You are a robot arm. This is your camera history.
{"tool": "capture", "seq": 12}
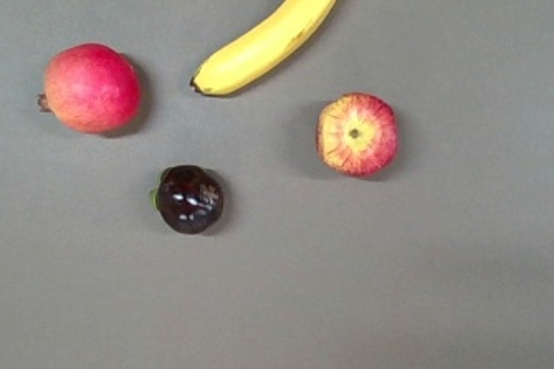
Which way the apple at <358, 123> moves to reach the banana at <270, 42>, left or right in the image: left.
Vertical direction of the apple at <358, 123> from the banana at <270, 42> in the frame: down
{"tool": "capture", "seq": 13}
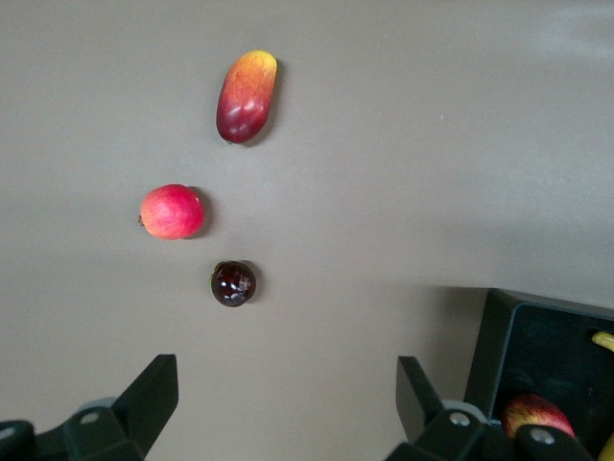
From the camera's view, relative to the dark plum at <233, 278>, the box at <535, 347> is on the right.
